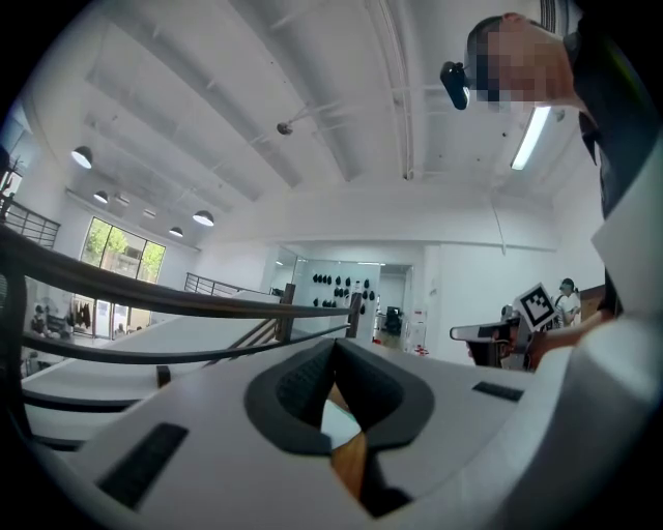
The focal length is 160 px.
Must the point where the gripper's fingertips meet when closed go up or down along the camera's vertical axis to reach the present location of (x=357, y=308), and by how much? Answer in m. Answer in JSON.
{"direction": "down", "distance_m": 0.693}

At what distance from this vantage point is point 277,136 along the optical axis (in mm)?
2391

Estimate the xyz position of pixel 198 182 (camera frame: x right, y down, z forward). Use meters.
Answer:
(-3.870, -2.289, 3.358)

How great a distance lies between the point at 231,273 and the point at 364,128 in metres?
4.767

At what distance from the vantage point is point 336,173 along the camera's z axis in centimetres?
293.2

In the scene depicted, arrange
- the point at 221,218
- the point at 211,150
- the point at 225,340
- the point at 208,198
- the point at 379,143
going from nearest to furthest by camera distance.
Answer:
1. the point at 225,340
2. the point at 379,143
3. the point at 211,150
4. the point at 208,198
5. the point at 221,218

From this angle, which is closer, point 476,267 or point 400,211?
point 476,267

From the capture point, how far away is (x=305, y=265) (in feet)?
17.697

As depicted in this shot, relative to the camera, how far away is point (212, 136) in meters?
2.220

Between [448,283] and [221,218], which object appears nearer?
[448,283]

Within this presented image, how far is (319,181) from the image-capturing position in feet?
11.503

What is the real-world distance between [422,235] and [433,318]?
138.4 cm

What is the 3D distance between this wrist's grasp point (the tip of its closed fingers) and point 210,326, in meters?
2.348

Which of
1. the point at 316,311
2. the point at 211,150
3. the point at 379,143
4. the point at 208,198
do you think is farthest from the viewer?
the point at 208,198

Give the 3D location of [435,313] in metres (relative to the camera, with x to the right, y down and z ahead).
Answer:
(1.638, 0.819, 2.164)

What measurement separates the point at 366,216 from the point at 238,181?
11.800ft

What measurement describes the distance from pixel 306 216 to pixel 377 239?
1665 millimetres

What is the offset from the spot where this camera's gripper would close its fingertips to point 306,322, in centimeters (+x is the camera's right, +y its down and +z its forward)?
(-86.3, 187.4, 461.9)

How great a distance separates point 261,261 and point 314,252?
6.522 feet

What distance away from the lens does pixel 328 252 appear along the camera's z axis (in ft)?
16.643

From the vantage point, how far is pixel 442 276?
1991 mm

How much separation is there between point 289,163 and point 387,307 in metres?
6.621

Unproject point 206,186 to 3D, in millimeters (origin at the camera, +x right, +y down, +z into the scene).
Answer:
(-3741, -2235, 3601)

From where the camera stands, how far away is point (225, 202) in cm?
445.7

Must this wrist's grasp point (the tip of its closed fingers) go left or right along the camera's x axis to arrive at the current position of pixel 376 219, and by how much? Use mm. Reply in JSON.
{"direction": "right", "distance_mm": 759}

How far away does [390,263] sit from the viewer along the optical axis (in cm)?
422.1
